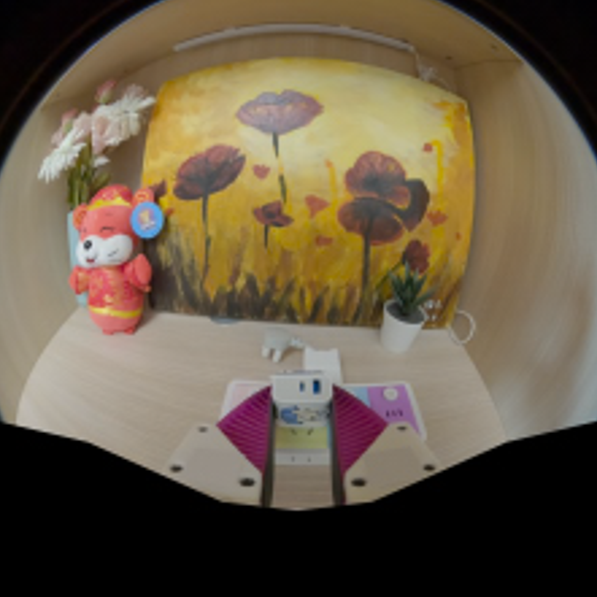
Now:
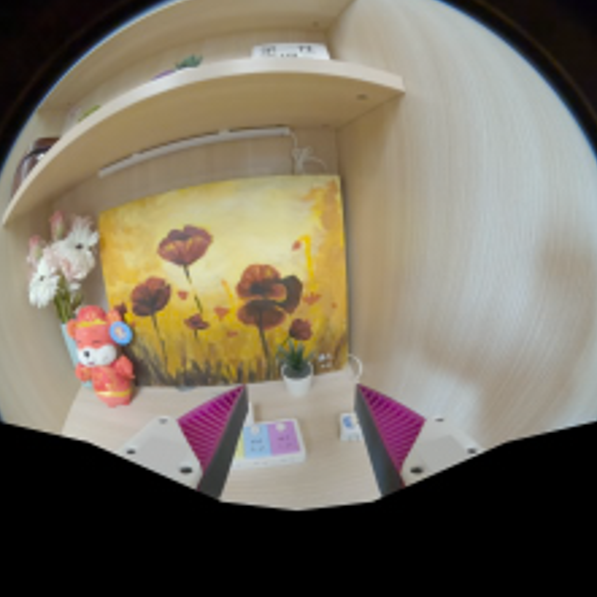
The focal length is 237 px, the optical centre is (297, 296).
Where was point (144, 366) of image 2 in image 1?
[170, 277]
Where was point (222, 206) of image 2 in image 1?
[340, 81]
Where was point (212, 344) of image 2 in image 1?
[287, 252]
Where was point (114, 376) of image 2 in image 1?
[121, 286]
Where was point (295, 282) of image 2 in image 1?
[422, 189]
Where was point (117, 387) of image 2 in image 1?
[121, 303]
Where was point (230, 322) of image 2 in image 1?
[325, 223]
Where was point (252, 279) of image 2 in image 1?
[370, 169]
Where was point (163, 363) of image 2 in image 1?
[200, 274]
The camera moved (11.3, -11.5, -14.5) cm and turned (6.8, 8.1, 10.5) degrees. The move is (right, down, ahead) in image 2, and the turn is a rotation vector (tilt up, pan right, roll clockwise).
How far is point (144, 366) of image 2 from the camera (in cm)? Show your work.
In image 1: (170, 277)
Lens distortion: too large to triangulate
Depth ≈ 45.7 cm
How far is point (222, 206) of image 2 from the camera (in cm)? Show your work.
In image 1: (340, 81)
Lens distortion: too large to triangulate
Depth ≈ 40.5 cm
